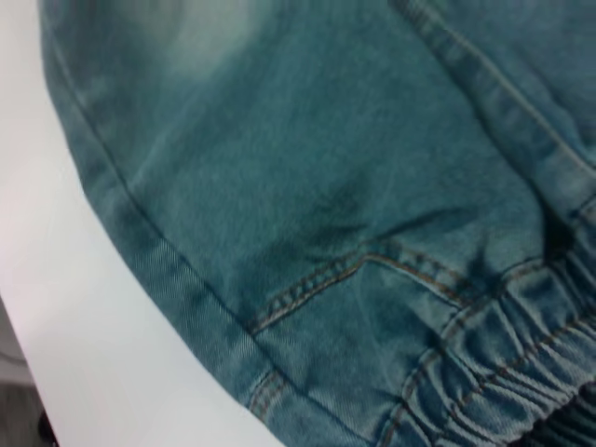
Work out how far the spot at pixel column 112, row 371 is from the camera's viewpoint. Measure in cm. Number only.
29.1
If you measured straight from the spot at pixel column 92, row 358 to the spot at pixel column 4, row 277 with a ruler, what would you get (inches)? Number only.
3.7
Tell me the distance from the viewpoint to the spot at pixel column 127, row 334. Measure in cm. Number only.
29.5
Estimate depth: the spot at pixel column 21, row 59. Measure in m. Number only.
0.414
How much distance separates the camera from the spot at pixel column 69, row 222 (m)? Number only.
0.339
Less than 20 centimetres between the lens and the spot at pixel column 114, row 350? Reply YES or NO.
NO
